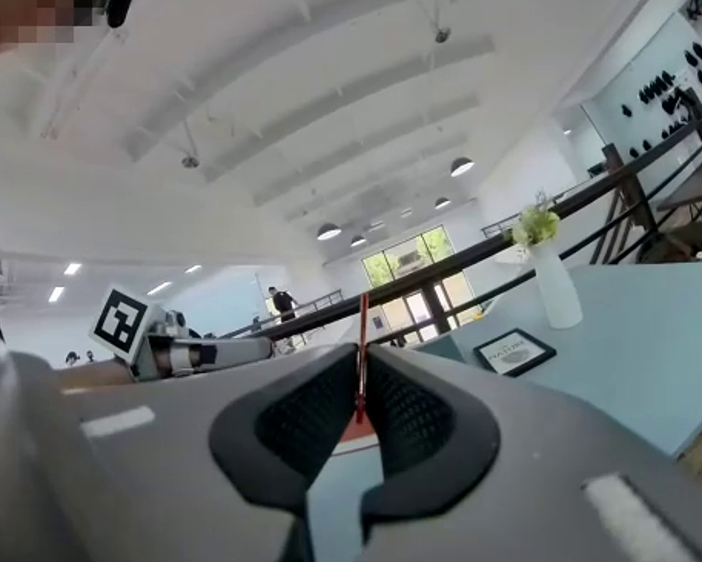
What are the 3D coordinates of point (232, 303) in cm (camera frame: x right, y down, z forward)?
(-330.6, 70.9, 625.7)

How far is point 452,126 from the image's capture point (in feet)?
14.118

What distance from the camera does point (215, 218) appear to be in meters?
4.060

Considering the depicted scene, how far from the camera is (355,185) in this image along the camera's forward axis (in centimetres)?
558.5

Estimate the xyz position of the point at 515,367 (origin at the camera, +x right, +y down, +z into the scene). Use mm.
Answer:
(363, 212, 456)

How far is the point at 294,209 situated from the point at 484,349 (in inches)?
229.38

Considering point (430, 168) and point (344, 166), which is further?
point (430, 168)

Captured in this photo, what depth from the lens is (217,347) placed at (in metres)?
0.244

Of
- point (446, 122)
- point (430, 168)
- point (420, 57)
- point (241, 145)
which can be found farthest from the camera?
point (430, 168)

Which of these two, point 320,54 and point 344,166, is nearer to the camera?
point 320,54

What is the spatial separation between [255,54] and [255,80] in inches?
19.65

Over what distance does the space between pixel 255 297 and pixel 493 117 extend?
24.275 ft

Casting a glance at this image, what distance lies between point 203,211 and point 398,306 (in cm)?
645.0

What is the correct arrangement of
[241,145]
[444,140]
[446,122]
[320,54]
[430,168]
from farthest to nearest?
[430,168] → [444,140] → [446,122] → [241,145] → [320,54]

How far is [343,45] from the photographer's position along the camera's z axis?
6.461ft

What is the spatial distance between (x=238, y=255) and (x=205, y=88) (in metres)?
3.172

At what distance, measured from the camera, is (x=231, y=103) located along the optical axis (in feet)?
7.580

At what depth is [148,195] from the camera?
2771mm

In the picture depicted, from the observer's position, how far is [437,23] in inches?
51.46

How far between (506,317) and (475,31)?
4.276m

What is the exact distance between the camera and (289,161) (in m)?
4.139

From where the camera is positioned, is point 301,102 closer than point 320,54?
No

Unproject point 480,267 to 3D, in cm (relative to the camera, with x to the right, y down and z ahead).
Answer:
(401.5, -29.0, 665.3)
